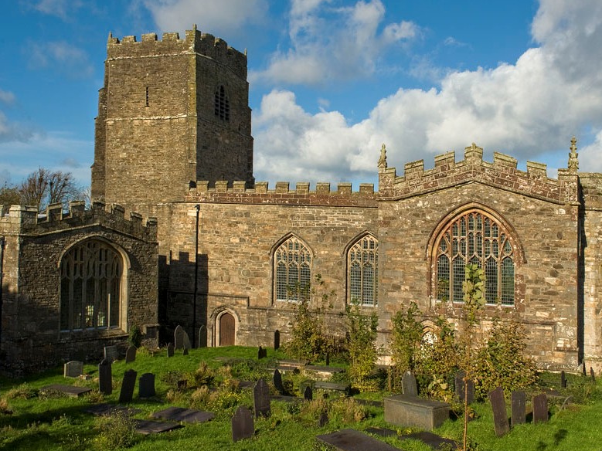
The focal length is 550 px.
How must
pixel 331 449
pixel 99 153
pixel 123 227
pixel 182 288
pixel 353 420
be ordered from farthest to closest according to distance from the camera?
pixel 99 153 → pixel 182 288 → pixel 123 227 → pixel 353 420 → pixel 331 449

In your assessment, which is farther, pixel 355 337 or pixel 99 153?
pixel 99 153

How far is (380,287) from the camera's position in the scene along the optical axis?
63.7 ft

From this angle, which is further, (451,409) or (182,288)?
(182,288)

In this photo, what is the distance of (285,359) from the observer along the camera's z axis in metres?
20.4

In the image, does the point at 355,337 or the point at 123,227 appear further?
the point at 123,227

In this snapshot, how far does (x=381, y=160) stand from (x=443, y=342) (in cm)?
787

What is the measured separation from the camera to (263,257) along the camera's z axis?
24.7 m

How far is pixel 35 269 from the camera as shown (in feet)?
63.8

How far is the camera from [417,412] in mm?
11851

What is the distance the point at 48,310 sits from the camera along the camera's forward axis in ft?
64.9

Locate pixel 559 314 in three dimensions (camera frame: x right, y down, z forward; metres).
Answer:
(8.11, 2.80, 16.49)

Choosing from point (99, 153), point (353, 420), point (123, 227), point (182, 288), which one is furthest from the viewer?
point (99, 153)

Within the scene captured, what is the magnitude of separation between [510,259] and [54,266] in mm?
15649

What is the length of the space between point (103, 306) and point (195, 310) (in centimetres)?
493

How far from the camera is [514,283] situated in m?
17.5

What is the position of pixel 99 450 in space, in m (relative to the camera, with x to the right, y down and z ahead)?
(-3.73, 4.21, 10.58)

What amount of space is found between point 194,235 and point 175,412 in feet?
44.2

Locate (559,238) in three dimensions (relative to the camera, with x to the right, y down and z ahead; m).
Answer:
(8.17, 0.40, 16.63)

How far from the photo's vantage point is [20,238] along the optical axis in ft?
62.6

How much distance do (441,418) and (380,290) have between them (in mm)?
7875

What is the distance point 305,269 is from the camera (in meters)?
24.0

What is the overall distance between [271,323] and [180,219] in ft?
21.9
